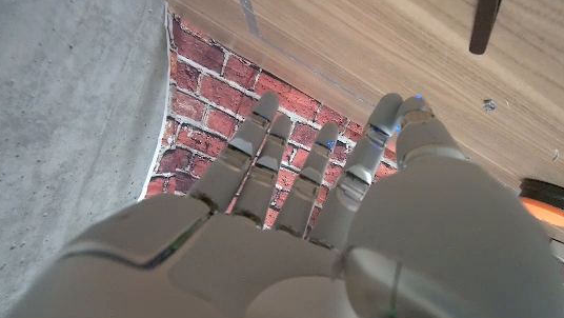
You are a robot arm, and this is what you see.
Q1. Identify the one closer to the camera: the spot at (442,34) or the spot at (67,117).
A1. the spot at (442,34)

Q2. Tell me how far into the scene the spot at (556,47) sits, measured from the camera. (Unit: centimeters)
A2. roughly 12.2 centimeters

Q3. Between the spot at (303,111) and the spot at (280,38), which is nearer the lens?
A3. the spot at (280,38)

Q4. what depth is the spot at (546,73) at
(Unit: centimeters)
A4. roughly 14.0 centimeters

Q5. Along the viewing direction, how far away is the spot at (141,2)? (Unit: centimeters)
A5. roughly 47.2 centimeters

